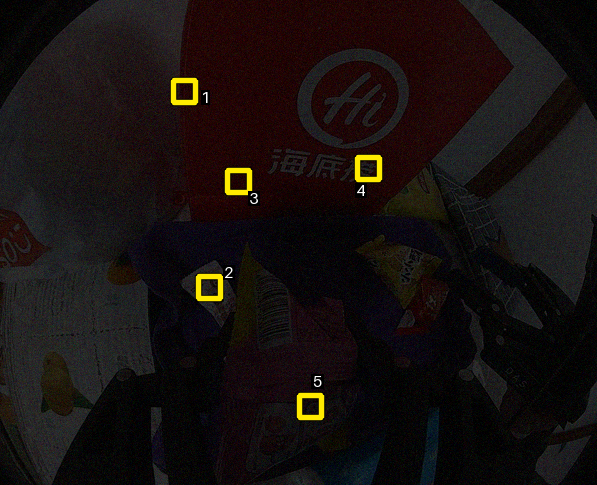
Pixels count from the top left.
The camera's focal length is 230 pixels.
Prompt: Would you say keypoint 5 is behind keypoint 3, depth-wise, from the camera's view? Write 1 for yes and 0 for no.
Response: 0

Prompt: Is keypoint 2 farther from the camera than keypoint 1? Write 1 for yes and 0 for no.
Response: 1

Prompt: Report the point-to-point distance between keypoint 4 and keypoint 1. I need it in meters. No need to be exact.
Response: 0.16

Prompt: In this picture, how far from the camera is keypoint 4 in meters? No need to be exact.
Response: 0.19

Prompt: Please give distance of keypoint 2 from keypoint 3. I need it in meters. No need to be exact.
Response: 0.09

